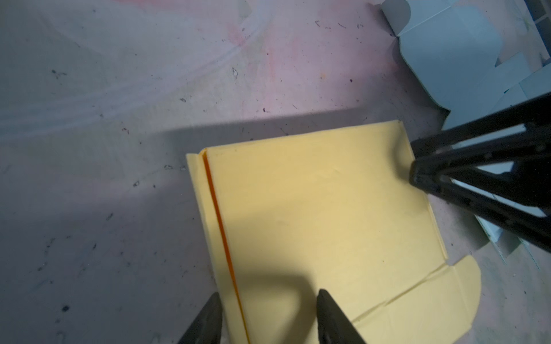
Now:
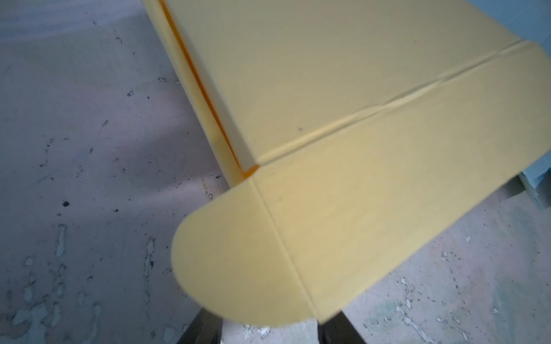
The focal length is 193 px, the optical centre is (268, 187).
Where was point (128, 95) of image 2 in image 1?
[134, 185]
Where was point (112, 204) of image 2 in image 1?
[116, 303]
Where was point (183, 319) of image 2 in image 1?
out of view
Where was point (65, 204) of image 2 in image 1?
[65, 308]
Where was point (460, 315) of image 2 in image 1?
out of view
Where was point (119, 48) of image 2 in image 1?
[126, 138]
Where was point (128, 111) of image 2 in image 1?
[133, 202]
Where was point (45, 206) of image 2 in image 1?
[42, 314]
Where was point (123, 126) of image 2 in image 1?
[128, 217]
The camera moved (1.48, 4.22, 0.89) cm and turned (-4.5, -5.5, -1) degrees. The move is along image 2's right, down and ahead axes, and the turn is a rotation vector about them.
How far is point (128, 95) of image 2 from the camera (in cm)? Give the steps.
Match in image 1: (134, 185)
Lens distortion: small
Without the rotation = (134, 185) rotated by (4.5, 5.5, 1) degrees = (160, 168)
Shift in y = 168 - 95 = 73 px
Pixels from centre = 168 - 187 = -19 px
Depth = (focal length * move down - pixels from centre * move ahead) / shift = (193 * 4.22 - (-19) * 0.89) / 73 = (814.46 - (-16.91)) / 73 = 831.37 / 73 = 11.4 cm
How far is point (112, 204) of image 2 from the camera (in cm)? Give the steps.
Match in image 1: (116, 303)
Lens distortion: small, but non-square pixels can throw off triangulation
Depth by eye ≈ 11.5 cm
